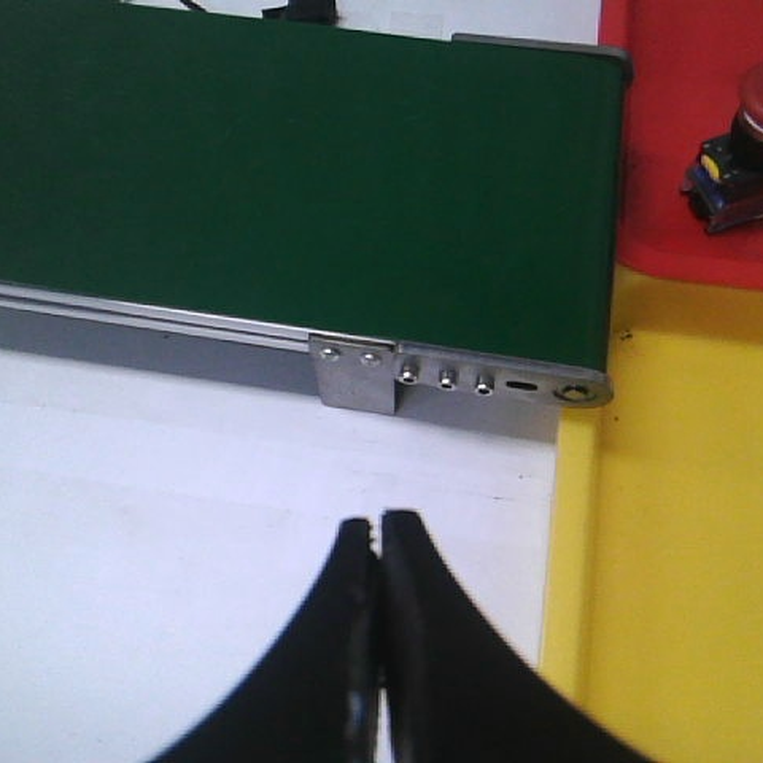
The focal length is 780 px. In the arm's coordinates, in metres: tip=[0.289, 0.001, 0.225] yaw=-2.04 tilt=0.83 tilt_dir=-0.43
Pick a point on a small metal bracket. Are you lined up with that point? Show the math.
Small metal bracket: at (355, 374)
Spot straight below the gripper: (414, 692)
Error right in the picture ≈ -0.019 m
Error up in the picture ≈ 0.113 m
Picture right, in the arm's axes = (cos(yaw), sin(yaw)) = (cos(-2.04), sin(-2.04)) = (-0.452, -0.892)
Picture up, in the arm's axes = (-sin(yaw), cos(yaw)) = (0.892, -0.452)
Move = error right * picture right + error up * picture up = -0.019 * (-0.452, -0.892) + 0.113 * (0.892, -0.452) = (0.109, -0.034) m
Goal = tip + move = (0.289, 0.001) + (0.109, -0.034) = (0.398, -0.033) m
Distance to move = sqrt(0.109^2 + (-0.034)^2) = 0.114 m
Lined up (within 0.02 m)? 0.114 >= 0.02, so no
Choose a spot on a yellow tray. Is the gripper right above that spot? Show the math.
Yellow tray: at (744, 525)
Spot straight below the gripper: (414, 692)
Error right in the picture ≈ 0.136 m
Error up in the picture ≈ 0.061 m
Picture right, in the arm's axes = (cos(yaw), sin(yaw)) = (cos(-2.04), sin(-2.04)) = (-0.452, -0.892)
Picture up, in the arm's axes = (-sin(yaw), cos(yaw)) = (0.892, -0.452)
Move = error right * picture right + error up * picture up = 0.136 * (-0.452, -0.892) + 0.061 * (0.892, -0.452) = (-0.007, -0.149) m
Goal = tip + move = (0.289, 0.001) + (-0.007, -0.149) = (0.282, -0.148) m
Distance to move = sqrt((-0.007)^2 + (-0.149)^2) = 0.149 m
Lined up (within 0.02 m)? 0.149 >= 0.02, so no
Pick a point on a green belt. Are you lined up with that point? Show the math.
Green belt: at (234, 161)
Spot straight below the gripper: (414, 692)
Error right in the picture ≈ -0.066 m
Error up in the picture ≈ 0.196 m
Picture right, in the arm's axes = (cos(yaw), sin(yaw)) = (cos(-2.04), sin(-2.04)) = (-0.452, -0.892)
Picture up, in the arm's axes = (-sin(yaw), cos(yaw)) = (0.892, -0.452)
Move = error right * picture right + error up * picture up = -0.066 * (-0.452, -0.892) + 0.196 * (0.892, -0.452) = (0.205, -0.030) m
Goal = tip + move = (0.289, 0.001) + (0.205, -0.030) = (0.494, -0.029) m
Distance to move = sqrt(0.205^2 + (-0.030)^2) = 0.207 m
Lined up (within 0.02 m)? 0.207 >= 0.02, so no
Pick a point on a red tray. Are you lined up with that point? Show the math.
Red tray: at (697, 263)
Spot straight below the gripper: (414, 692)
Error right in the picture ≈ 0.126 m
Error up in the picture ≈ 0.165 m
Picture right, in the arm's axes = (cos(yaw), sin(yaw)) = (cos(-2.04), sin(-2.04)) = (-0.452, -0.892)
Picture up, in the arm's axes = (-sin(yaw), cos(yaw)) = (0.892, -0.452)
Move = error right * picture right + error up * picture up = 0.126 * (-0.452, -0.892) + 0.165 * (0.892, -0.452) = (0.090, -0.187) m
Goal = tip + move = (0.289, 0.001) + (0.090, -0.187) = (0.379, -0.186) m
Distance to move = sqrt(0.090^2 + (-0.187)^2) = 0.208 m
Lined up (within 0.02 m)? 0.208 >= 0.02, so no
